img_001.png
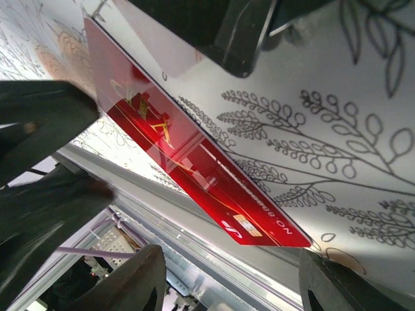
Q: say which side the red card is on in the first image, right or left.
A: Left.
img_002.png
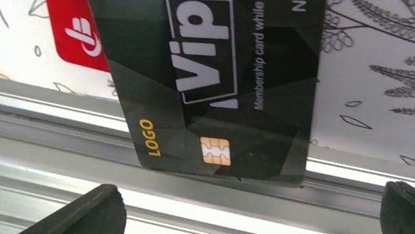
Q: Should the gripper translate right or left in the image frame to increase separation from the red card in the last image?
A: Right.
